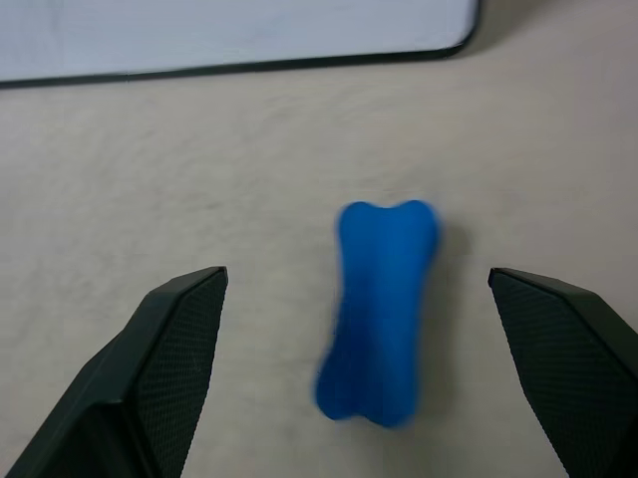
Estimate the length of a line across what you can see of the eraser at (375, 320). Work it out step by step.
True size ~ 7.4 cm
Opposite edges: (362, 415), (392, 206)
Size in pixels = sqrt((392 - 362)**2 + (415 - 206)**2) = 211 px
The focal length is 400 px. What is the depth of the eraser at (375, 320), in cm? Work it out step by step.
Distance = focal length * true size / size in pixels = 400 * 7.4 / 211 = 14.0 cm
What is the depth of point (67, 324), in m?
0.190
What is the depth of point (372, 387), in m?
0.125
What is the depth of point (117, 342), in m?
0.065
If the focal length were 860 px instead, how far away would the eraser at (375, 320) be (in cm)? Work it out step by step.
Distance = focal length * true size / size in pixels = 860 * 7.4 / 211 = 30.2 cm
